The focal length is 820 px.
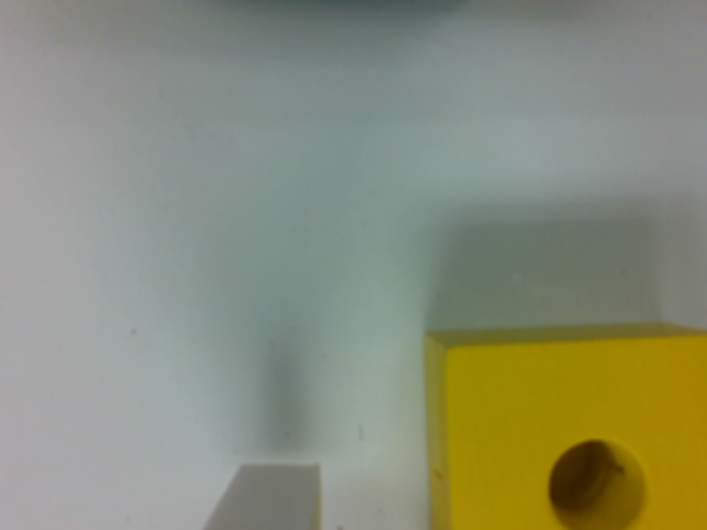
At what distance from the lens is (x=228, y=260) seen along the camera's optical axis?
0.15 m

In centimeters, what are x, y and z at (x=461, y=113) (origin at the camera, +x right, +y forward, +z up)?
(2.0, 15.2, 2.8)

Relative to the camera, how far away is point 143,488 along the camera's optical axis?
5.90 inches

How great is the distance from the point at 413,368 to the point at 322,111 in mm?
50

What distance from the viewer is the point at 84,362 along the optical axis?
0.491 feet

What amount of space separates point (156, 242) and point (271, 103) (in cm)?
3.3

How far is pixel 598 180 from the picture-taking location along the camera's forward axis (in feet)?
0.50

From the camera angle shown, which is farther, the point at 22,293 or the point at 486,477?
the point at 22,293

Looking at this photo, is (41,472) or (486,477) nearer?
(486,477)

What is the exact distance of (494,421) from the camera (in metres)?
0.12

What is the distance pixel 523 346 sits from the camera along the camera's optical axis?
0.12 meters

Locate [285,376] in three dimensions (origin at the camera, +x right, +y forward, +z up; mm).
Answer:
(-13, 151, -20)

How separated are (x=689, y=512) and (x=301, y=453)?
66 millimetres

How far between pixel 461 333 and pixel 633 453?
0.117 ft

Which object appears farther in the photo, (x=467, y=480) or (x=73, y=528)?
(x=73, y=528)

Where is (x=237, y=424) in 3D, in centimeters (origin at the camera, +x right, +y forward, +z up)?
(-2.1, 15.0, -2.9)

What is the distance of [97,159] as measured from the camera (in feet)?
0.49

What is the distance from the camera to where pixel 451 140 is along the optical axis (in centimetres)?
15.2

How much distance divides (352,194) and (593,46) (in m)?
0.05

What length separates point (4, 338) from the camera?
149 millimetres

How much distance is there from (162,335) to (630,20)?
0.10 m
